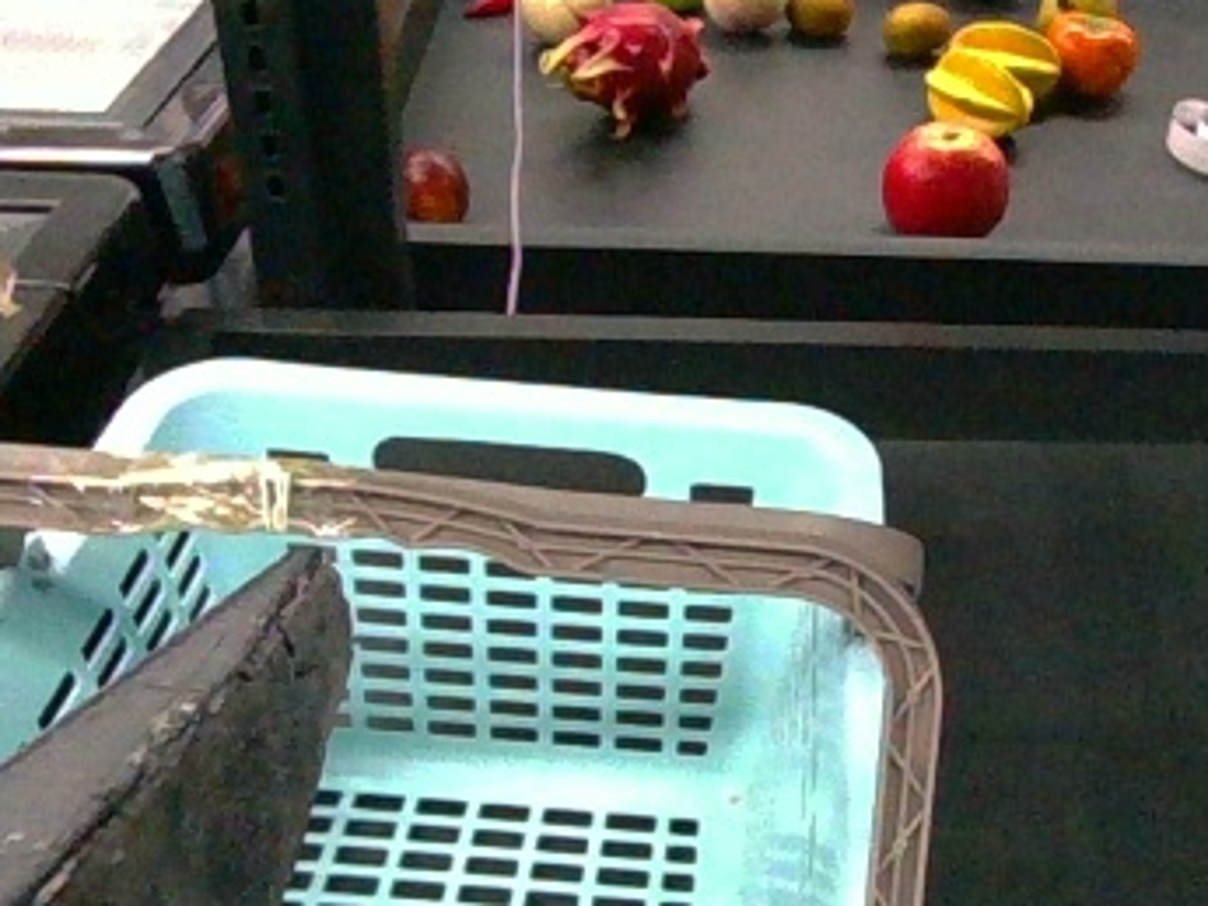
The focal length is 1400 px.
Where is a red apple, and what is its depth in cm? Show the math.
Pixel: (947, 183)
Edge pixels: (884, 180), (1006, 180)
Size in pixels = 1006 - 884 = 122 px
Actual size ≈ 9.1 cm
Distance from the camera = focal length × actual size / size in pixels = 1400 × 9.1 / 122 = 104.4 cm
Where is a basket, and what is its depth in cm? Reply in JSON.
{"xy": [586, 893], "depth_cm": 57.7}
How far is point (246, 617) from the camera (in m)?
0.088
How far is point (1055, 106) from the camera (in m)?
1.287
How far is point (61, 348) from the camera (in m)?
0.659
